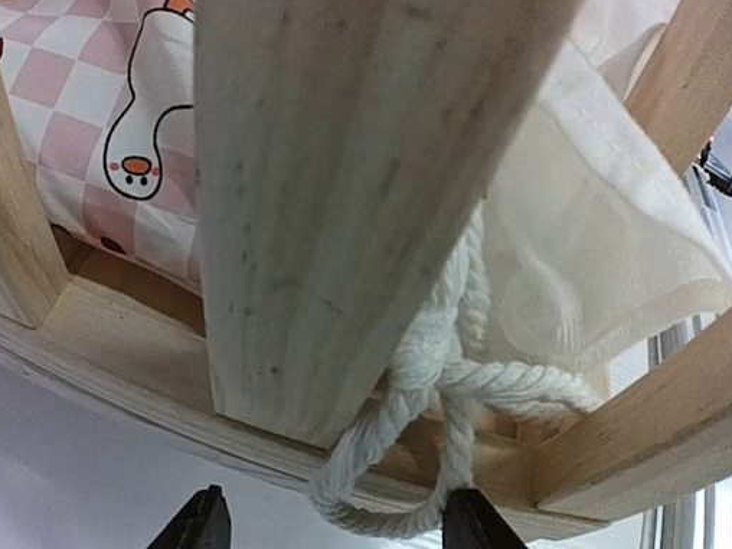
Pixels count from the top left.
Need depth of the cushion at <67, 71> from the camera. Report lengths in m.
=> 0.110 m
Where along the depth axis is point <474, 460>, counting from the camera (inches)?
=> 3.8 in
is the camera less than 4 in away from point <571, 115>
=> Yes
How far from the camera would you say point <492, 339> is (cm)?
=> 9.3 cm
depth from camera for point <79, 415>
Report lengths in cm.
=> 19.4 cm
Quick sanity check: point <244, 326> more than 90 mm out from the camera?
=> No
